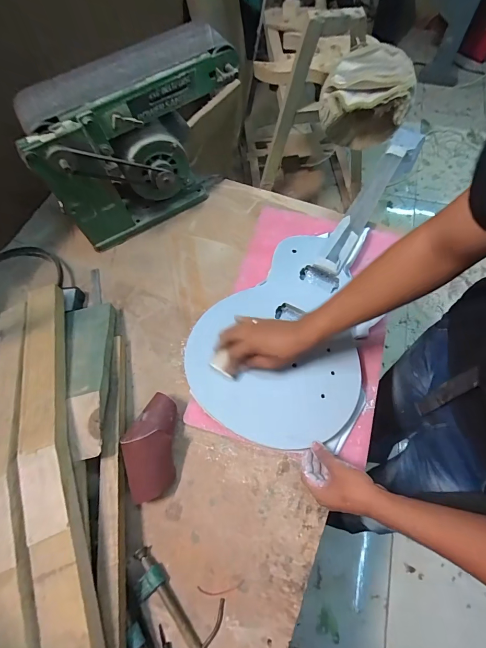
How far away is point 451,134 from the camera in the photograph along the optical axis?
5.827ft

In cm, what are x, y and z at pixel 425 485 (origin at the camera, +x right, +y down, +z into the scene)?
(32.0, 28.2, 51.4)

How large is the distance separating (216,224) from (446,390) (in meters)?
0.60

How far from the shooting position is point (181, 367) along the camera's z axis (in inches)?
25.00

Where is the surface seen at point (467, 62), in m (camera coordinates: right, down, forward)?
(1.419, -1.636, 1.860)

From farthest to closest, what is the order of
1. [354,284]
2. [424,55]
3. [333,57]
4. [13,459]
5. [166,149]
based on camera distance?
[424,55] > [333,57] > [166,149] > [13,459] > [354,284]

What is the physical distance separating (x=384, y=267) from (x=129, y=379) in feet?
1.68

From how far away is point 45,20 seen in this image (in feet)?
3.50

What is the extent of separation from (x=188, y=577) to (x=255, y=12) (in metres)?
2.95

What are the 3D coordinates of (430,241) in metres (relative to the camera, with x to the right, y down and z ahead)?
(0.216, -0.094, 0.339)

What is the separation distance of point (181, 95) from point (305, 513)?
78.8 cm

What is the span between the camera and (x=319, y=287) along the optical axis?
0.62 m

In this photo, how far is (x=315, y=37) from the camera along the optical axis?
0.84m

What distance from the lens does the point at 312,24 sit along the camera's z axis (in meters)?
0.84

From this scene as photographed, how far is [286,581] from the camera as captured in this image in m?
0.47

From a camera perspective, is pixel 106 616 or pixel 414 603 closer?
pixel 106 616

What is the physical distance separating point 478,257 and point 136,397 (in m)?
0.59

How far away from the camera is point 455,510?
34.2 cm

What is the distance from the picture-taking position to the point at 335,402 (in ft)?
1.73

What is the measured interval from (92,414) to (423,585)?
47.64 inches

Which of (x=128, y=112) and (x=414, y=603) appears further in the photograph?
(x=414, y=603)

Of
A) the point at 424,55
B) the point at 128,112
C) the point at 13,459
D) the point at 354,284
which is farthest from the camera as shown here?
the point at 424,55

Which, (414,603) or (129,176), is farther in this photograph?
(414,603)
